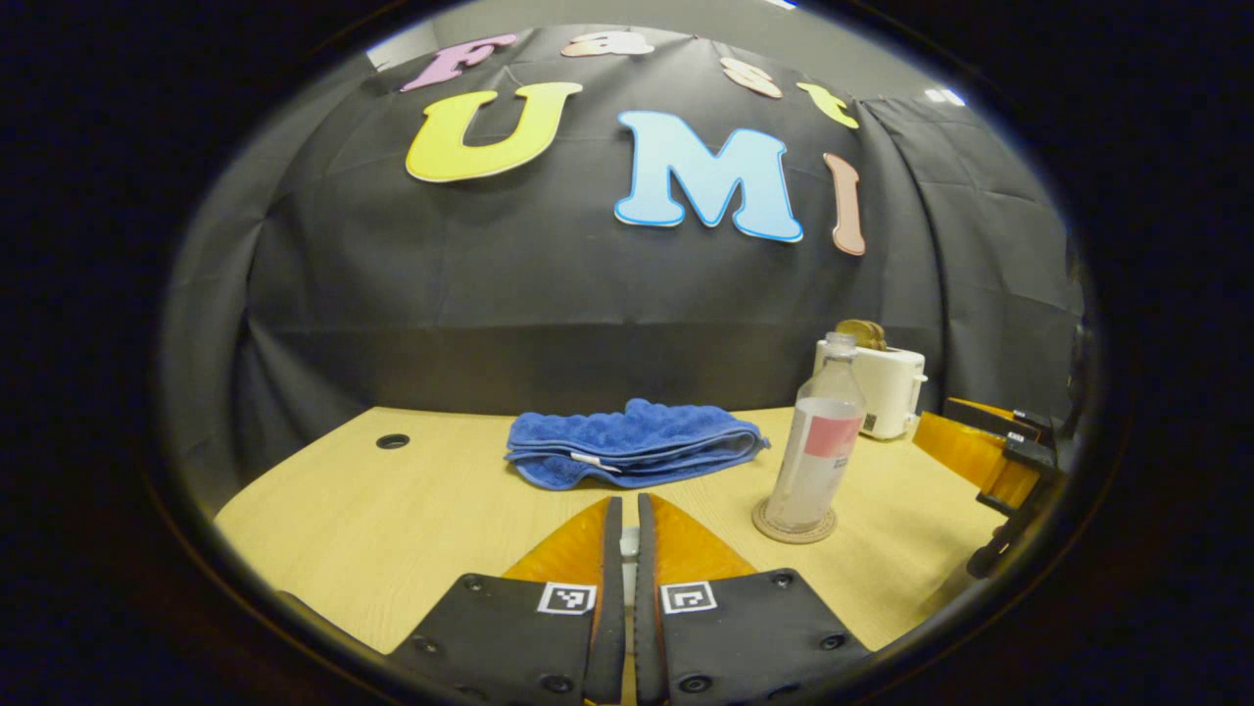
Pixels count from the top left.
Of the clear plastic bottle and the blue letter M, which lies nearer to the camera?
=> It looks like the clear plastic bottle is nearer.
